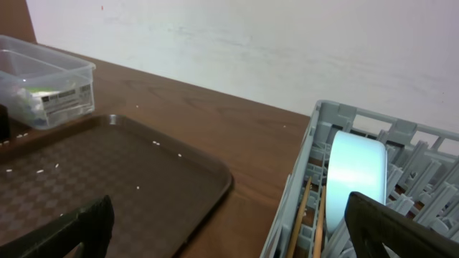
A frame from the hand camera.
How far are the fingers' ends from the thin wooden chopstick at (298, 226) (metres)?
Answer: Looks like 0.219 metres.
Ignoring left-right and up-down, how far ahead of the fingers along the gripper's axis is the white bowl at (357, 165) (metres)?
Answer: Roughly 0.119 metres ahead of the tips.
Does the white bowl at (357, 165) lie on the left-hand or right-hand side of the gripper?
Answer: The white bowl at (357, 165)? right.
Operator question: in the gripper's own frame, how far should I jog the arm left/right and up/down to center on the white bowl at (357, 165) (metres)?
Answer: The gripper should go 0.126 metres right and 0.055 metres down.
